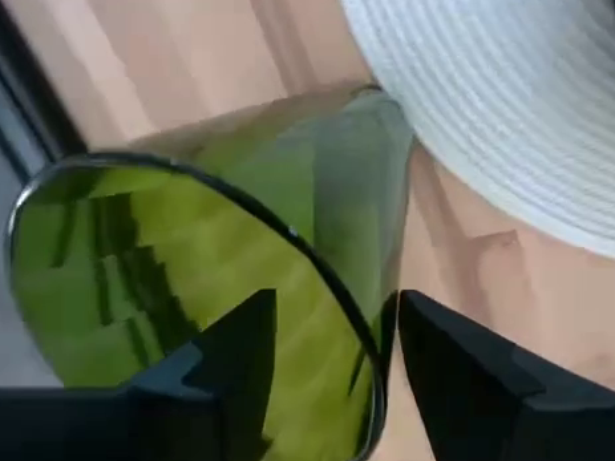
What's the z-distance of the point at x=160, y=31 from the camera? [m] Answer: About 0.221 m
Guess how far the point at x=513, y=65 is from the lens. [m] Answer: About 0.180 m
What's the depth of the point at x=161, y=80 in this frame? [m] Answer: About 0.234 m
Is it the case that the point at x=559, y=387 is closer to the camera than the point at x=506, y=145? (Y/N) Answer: Y
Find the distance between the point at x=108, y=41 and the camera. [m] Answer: About 0.233 m
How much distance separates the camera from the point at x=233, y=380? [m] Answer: About 0.061 m
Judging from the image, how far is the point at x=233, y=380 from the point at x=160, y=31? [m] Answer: About 0.213 m
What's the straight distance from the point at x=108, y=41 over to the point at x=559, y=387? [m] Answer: About 0.257 m
